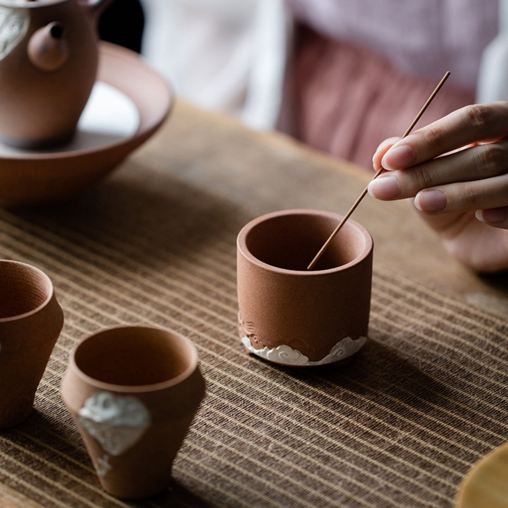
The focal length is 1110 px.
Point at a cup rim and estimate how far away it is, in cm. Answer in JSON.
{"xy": [302, 212], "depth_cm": 59.3}
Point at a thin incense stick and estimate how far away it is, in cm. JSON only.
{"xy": [375, 176], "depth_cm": 58.0}
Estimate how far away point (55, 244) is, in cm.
69.1
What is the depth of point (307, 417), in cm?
54.7
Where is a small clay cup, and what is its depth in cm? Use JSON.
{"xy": [133, 404], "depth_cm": 46.3}
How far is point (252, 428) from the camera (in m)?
0.539
